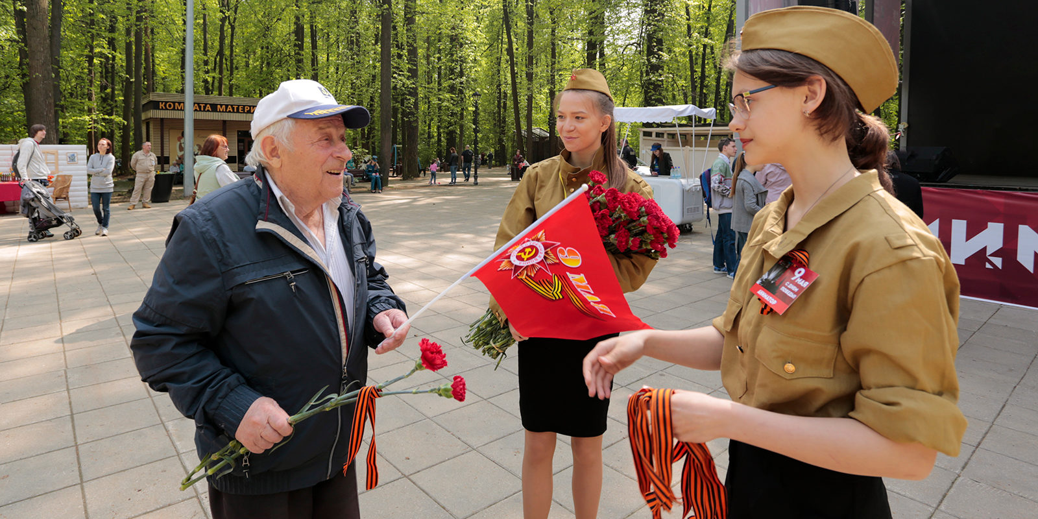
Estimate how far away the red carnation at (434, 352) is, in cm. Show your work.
Opposite edges: (433, 342), (433, 371)
Actual size: about 9.1 cm
Size in pixels = 371 - 342 = 29 px
Focal length: about 620 px
Distance from the camera = focal length * actual size / size in pixels = 620 * 9.1 / 29 = 194.6 cm
